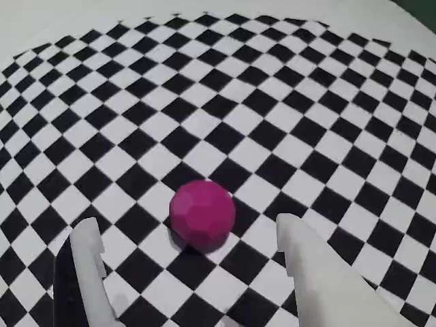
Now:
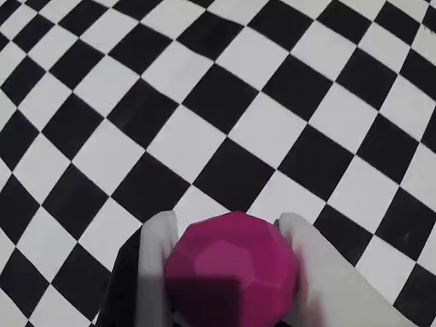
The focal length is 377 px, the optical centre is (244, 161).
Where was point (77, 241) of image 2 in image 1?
[136, 202]
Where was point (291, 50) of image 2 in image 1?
[265, 117]
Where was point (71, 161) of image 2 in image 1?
[136, 162]
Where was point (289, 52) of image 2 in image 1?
[263, 118]
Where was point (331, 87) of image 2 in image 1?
[286, 136]
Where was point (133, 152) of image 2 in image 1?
[175, 160]
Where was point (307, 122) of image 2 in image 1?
[271, 152]
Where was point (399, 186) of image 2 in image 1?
[325, 186]
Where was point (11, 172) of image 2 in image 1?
[93, 164]
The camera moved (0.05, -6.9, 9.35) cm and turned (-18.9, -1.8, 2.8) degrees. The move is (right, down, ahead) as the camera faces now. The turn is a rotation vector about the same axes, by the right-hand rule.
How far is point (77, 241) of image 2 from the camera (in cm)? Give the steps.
Match in image 1: (136, 202)
Lens distortion: too large to triangulate
Depth ≈ 11.2 cm
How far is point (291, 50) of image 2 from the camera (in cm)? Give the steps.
Match in image 1: (265, 117)
Lens distortion: too large to triangulate
Depth ≈ 13.6 cm
